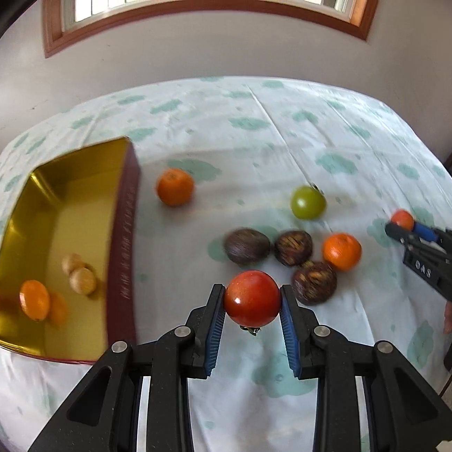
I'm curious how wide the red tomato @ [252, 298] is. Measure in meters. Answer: Just about 0.030 m.
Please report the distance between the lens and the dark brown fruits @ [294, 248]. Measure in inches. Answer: Roughly 7.2 in from the viewpoint.
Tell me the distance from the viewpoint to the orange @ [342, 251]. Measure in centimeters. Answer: Looks like 18.0 cm.
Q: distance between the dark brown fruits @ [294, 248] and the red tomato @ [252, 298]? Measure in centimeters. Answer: Approximately 9.0 cm.
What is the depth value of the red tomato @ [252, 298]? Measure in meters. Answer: 0.102 m.
